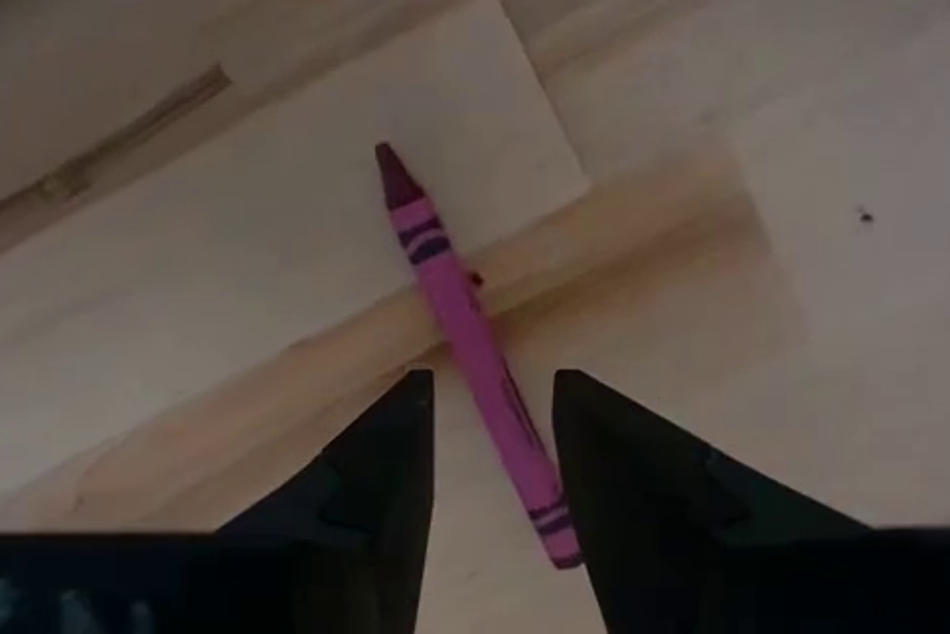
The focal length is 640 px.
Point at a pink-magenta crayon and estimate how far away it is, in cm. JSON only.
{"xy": [413, 218], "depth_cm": 12.1}
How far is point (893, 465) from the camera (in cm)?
12.8
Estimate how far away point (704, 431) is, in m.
0.129
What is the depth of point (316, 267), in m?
0.127
